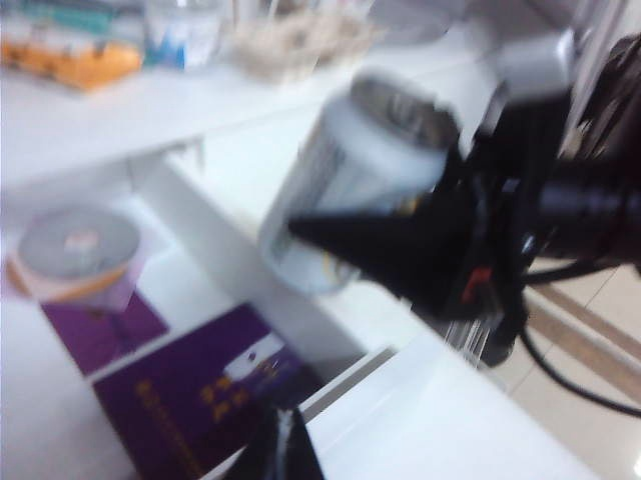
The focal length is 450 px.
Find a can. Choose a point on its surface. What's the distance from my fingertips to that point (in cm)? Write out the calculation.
Where the fingertips would meet: at (284, 423), depth ≈ 9.5 cm
Can: at (373, 154), depth ≈ 19.5 cm
Ahead = object depth - fingertip depth = 19.5 - 9.5 = 10.0 cm
Right of the fingertips ≈ 2.8 cm
Down from the fingertips ≈ -7.5 cm
Total distance = √(ahead² + right² + down²) = √(10.0² + 2.8² + (-7.5)²) = 12.8 cm
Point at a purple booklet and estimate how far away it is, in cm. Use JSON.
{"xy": [185, 405], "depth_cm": 37.1}
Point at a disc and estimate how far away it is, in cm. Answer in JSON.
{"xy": [81, 242], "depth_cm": 46.5}
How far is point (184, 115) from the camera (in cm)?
45.7
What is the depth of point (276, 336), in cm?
42.5
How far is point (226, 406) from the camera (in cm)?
37.2
